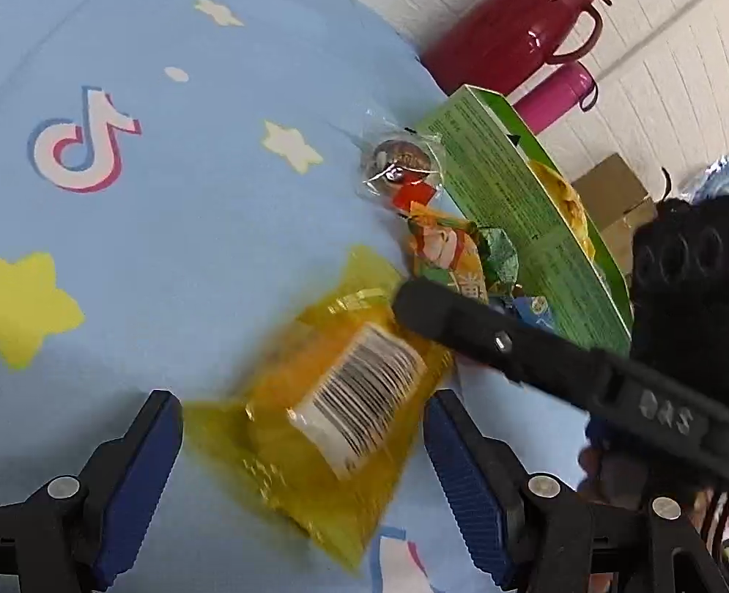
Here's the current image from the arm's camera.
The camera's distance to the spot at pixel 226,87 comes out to 0.216 m.
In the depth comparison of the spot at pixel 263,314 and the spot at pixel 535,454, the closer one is the spot at pixel 263,314.
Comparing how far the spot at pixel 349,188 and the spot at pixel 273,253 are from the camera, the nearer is the spot at pixel 273,253.
